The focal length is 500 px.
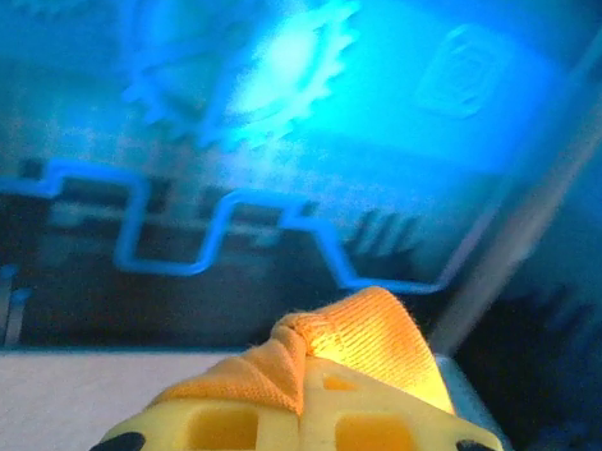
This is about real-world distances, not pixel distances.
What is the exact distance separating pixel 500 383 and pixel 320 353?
0.95 m

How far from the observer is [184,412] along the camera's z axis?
7.1 cm

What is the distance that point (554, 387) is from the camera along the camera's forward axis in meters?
0.84

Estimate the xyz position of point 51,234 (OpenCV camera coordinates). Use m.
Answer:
(-0.311, 0.011, 0.613)

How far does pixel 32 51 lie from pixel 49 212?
196 millimetres

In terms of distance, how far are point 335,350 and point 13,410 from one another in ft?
2.17

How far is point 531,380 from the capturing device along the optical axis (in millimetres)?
876

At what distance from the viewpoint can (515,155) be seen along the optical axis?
2.684 feet

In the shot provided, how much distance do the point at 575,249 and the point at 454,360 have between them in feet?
1.10

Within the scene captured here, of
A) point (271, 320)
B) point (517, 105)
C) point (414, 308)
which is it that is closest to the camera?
point (517, 105)

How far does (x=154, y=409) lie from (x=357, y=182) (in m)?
0.68

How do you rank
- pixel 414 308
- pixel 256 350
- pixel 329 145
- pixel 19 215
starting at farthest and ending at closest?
pixel 414 308 → pixel 329 145 → pixel 19 215 → pixel 256 350

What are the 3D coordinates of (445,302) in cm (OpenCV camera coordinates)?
(28.6, 15.1, 99.9)

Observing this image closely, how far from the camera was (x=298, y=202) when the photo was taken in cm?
72.0

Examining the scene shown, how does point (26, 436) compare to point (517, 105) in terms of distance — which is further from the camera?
point (517, 105)

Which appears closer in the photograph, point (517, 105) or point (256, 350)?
point (256, 350)

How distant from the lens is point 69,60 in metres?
0.50

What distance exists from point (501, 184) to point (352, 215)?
0.28 m

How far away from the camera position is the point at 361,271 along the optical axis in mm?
857

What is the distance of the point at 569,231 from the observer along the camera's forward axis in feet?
2.76

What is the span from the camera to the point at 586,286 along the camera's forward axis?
2.653 ft

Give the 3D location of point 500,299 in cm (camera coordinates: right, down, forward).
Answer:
(37.4, 13.9, 94.5)
